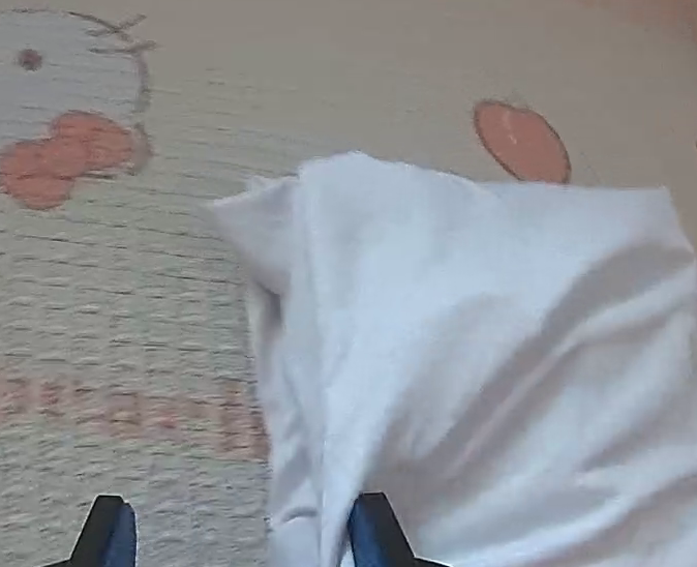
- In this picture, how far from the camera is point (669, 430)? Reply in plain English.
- I'd estimate 6.8 in.
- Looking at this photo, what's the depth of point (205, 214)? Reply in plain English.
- It's 8.3 in away.
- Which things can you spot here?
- I can see a white folded cloth, a pale printed surface and two dark gripper tips.
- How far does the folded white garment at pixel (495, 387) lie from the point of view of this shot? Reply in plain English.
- 6.1 in or so.
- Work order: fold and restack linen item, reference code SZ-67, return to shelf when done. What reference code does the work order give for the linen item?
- SZ-67
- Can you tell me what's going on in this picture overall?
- A piece of white fabric, folded and a bit wrinkled, lies on a pale textured surface decorated with cartoon-style prints. Two dark gripper tips reach in from the bottom edge, one of them right at the fabric.
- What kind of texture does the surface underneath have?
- It has a ribbed, woven-looking texture with fine lines running across it.
